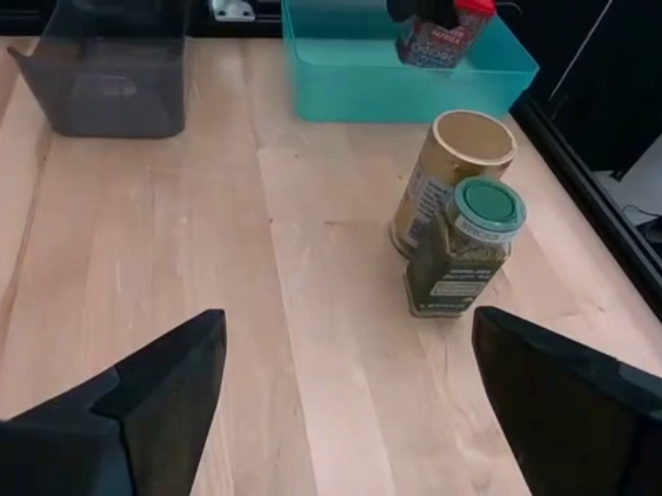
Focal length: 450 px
Operator: The green lid sits toward which compass direction, east or west, if this photo was taken with the camera level and looking south?
Robot: west
Operator: If this photo were rotated 90 degrees counterclockwise, would the green lid end up nearer the top or bottom?
Robot: top
